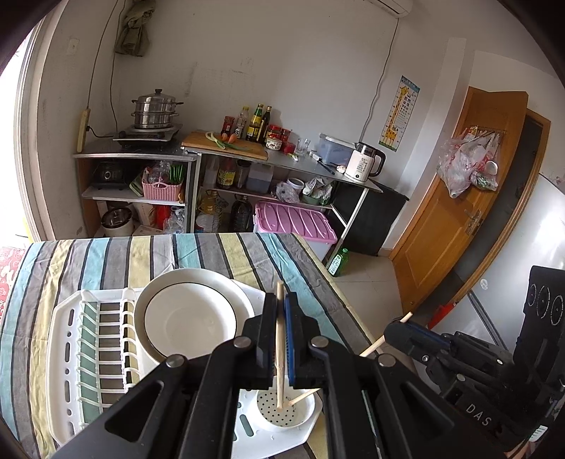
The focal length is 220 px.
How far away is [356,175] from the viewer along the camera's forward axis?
1.189 metres

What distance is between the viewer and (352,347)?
349mm

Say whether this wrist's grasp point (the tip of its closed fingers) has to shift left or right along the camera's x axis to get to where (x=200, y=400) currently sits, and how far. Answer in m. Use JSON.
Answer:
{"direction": "left", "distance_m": 0.023}

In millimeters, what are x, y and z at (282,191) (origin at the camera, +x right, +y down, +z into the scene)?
(21, -356, 1484)

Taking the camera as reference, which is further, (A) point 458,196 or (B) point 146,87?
(A) point 458,196

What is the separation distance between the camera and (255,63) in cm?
102.5

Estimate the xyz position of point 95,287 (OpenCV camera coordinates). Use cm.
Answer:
(-32.7, 7.9, 27.7)

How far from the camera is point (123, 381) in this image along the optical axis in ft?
0.608

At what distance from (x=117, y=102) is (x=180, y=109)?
48.6 centimetres

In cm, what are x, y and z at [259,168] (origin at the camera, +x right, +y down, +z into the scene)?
(-12.7, -48.3, 135.5)

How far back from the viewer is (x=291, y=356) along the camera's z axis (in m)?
0.074

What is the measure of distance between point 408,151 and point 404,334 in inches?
81.01

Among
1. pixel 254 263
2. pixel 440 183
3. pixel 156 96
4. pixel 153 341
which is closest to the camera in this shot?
pixel 153 341

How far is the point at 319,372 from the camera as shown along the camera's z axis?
6.7 centimetres

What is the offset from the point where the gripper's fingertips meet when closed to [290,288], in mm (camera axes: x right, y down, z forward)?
(22, 57, 296)

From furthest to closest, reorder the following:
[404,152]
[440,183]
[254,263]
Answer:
[404,152] > [440,183] > [254,263]

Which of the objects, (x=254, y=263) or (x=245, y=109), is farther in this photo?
(x=245, y=109)

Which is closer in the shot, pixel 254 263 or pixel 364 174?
pixel 254 263

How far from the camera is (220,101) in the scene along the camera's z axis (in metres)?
1.139

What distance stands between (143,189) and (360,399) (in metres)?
1.267

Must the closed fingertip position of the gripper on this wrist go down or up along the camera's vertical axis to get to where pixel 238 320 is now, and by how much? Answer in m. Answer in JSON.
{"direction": "down", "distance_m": 0.062}

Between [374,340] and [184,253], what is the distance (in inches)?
16.56

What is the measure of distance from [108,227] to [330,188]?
1.517 m

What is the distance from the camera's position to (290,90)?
1.179 meters

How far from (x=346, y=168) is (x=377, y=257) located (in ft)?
3.722

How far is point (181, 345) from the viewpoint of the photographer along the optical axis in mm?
225

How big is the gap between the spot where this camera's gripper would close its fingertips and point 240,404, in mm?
206
